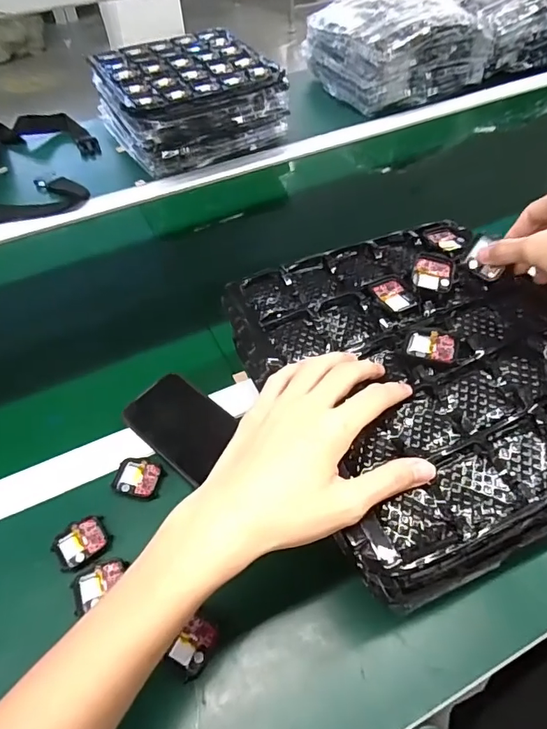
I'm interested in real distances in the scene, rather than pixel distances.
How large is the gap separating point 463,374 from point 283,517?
0.197 meters

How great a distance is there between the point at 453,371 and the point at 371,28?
0.800 meters

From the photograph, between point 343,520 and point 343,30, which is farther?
point 343,30

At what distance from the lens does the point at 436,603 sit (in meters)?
0.403

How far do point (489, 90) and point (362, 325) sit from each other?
0.928 metres

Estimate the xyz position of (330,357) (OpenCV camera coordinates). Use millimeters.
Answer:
(43, -6, 365)

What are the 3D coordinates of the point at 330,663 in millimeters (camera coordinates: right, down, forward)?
(45, 235, 379)

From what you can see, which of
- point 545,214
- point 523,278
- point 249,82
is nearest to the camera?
point 545,214

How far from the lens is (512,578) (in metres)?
0.411

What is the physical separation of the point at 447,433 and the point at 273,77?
695 mm

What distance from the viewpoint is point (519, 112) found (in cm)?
113.8

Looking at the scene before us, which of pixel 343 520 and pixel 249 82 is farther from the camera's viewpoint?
pixel 249 82

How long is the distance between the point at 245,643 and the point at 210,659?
0.030 meters

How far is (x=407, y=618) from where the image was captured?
395 millimetres

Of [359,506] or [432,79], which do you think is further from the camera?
[432,79]

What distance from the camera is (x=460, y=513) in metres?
0.323

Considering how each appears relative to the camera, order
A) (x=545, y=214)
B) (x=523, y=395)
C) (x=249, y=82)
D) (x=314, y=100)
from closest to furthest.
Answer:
1. (x=523, y=395)
2. (x=545, y=214)
3. (x=249, y=82)
4. (x=314, y=100)

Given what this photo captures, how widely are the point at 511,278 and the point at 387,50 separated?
633mm

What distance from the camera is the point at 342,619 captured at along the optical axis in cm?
39.6

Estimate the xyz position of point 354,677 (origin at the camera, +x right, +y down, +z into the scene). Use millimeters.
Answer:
(63, 243, 374)

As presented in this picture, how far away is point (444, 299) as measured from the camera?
1.434ft

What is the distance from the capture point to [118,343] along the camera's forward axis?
1281 millimetres

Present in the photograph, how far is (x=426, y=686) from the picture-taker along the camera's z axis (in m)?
0.371
